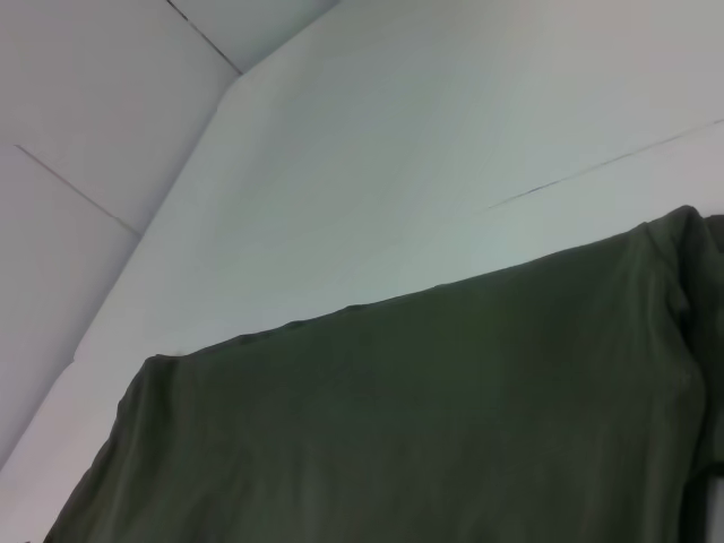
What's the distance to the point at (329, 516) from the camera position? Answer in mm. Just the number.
380
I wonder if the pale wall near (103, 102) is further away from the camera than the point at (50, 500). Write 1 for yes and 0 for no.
1
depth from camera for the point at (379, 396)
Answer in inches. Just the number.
16.2
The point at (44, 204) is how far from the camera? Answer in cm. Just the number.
96.7
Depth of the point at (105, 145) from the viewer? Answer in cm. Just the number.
105.4
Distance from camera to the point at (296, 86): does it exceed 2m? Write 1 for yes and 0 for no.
0
